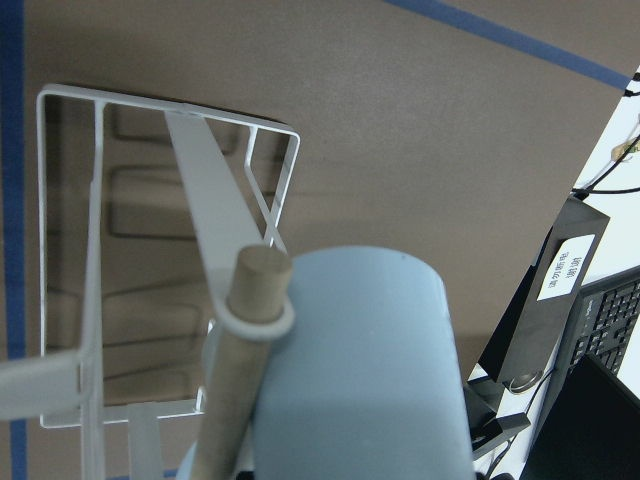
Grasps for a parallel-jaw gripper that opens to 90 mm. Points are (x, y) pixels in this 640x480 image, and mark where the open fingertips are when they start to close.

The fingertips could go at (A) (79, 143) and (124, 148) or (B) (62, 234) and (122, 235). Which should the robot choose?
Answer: B

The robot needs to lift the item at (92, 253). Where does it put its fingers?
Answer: [[64, 233], [123, 235]]

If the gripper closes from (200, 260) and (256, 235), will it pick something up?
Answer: No

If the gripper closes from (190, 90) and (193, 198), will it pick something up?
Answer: Yes

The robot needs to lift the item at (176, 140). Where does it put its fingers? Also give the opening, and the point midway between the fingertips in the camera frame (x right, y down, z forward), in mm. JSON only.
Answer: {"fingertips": [[174, 200], [195, 92]], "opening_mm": 48, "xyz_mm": [-57, -37, 193]}

